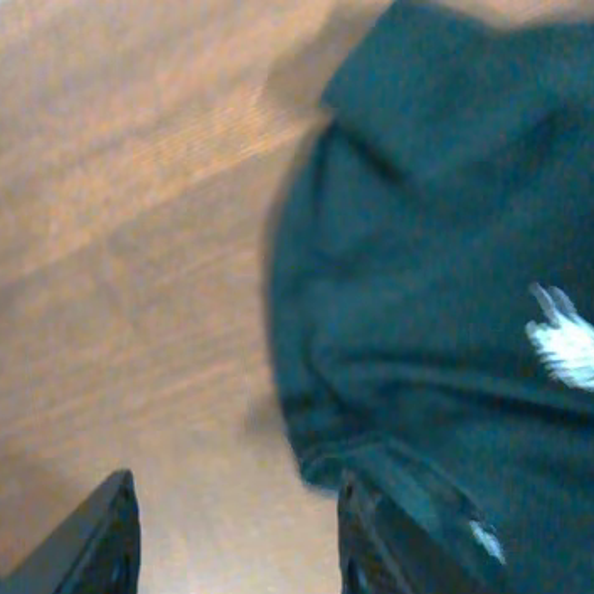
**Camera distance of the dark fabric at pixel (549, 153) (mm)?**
218mm

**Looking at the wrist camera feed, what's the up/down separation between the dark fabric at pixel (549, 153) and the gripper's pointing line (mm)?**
up by 30mm

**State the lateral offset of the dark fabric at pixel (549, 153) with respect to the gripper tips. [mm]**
right by 124mm

